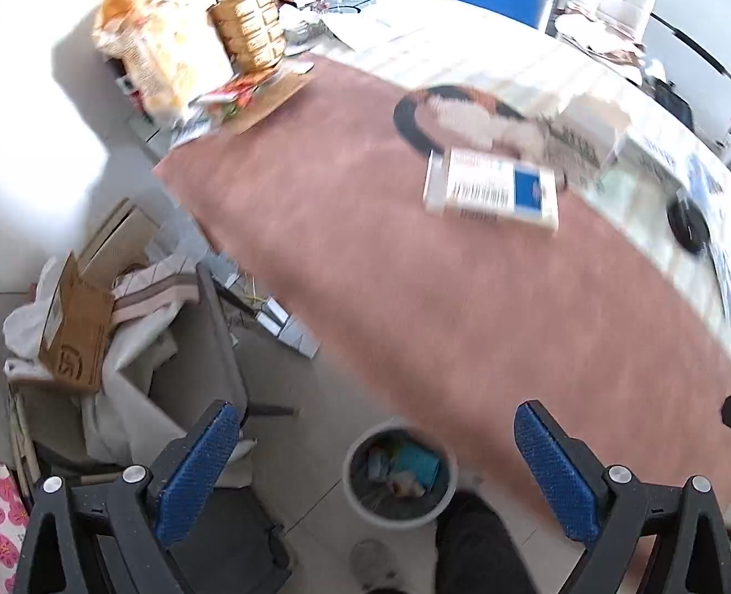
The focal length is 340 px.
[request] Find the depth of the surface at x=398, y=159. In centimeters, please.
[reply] 34.2 centimeters
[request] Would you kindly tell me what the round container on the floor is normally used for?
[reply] Holding trash
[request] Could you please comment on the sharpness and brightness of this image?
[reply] Somewhat blurry, with overexposed bright areas
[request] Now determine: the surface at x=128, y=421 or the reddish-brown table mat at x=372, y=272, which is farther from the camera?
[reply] The surface at x=128, y=421
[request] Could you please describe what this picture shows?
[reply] A two-fingered gripper with blue pads is held over the edge of a table with a reddish-brown surface and a small white and blue box on it, with a bin, a chair and cardboard boxes nearby.
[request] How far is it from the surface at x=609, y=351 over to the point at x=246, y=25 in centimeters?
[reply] 60.5 centimeters
